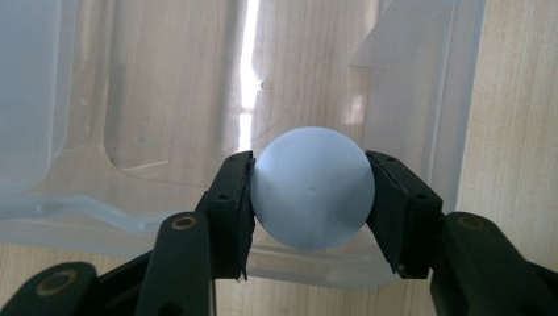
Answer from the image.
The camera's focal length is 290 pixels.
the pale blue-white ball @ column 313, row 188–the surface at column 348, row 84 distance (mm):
121
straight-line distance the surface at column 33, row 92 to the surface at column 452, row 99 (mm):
282
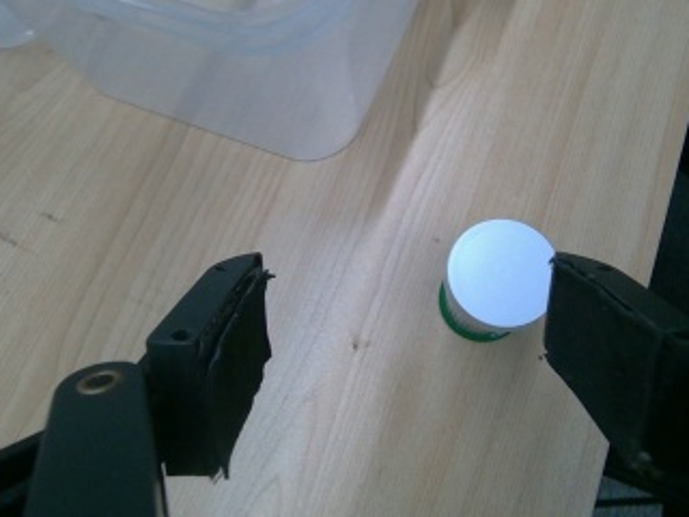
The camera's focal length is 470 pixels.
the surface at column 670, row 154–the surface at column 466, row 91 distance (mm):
105
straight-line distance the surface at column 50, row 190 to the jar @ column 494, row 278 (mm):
241
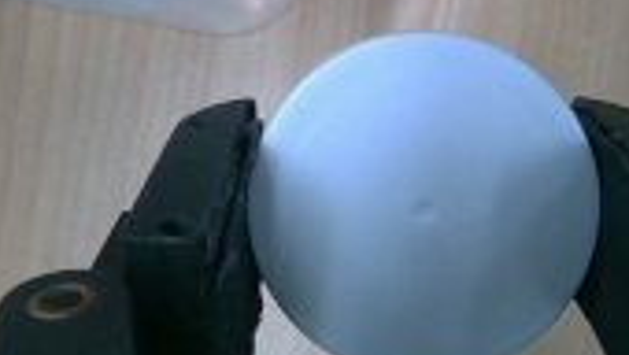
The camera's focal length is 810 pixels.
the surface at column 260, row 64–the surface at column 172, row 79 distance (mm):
30
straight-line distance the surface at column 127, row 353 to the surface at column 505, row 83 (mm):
48
